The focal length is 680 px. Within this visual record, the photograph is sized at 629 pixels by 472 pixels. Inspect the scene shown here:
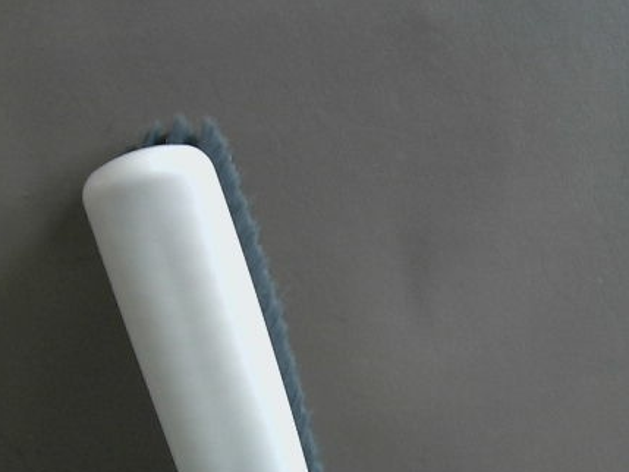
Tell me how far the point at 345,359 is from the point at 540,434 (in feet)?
0.27

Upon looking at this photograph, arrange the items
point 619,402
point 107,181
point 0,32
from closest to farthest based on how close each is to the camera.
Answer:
point 107,181 → point 0,32 → point 619,402

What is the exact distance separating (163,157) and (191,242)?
0.03 metres

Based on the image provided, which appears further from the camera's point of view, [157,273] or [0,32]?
[0,32]

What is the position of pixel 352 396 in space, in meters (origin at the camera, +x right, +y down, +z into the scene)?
(0.015, 0.063, 0.261)

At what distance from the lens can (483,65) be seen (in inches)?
9.36

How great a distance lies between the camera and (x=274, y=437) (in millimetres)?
201

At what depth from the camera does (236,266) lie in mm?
199

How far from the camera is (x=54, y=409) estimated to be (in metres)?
0.26

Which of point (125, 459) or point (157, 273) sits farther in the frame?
point (125, 459)

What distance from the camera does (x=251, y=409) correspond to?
0.20 metres

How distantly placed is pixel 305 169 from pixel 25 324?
0.407 feet

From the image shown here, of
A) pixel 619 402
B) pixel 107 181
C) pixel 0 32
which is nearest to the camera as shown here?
pixel 107 181

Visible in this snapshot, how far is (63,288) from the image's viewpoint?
0.836 ft

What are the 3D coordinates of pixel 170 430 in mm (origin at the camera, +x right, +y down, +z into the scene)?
(-44, 59, 202)

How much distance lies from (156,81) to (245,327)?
98 millimetres

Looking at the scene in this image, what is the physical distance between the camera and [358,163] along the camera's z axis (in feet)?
0.80

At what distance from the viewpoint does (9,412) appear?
265 mm

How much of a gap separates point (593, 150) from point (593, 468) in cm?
12.4

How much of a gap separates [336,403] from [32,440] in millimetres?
124

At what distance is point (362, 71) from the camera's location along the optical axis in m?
0.24

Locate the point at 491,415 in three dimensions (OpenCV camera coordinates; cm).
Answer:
(6.9, 7.0, 26.2)
